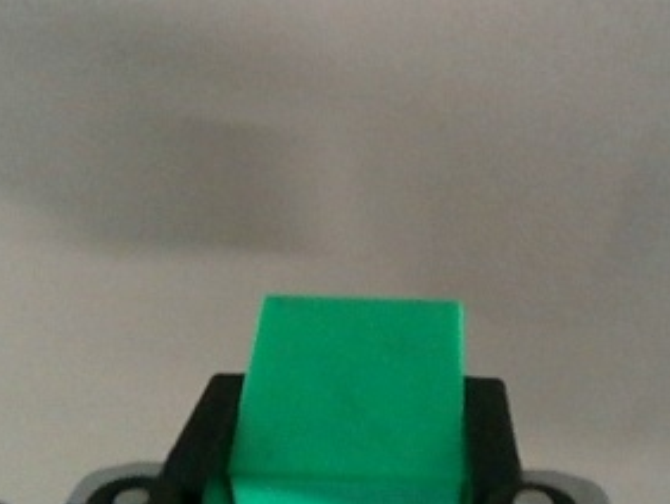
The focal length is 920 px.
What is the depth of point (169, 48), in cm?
18.9
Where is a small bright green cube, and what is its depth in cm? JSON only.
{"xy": [348, 464], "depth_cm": 13.1}
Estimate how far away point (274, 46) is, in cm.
18.9
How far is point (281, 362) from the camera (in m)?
0.15
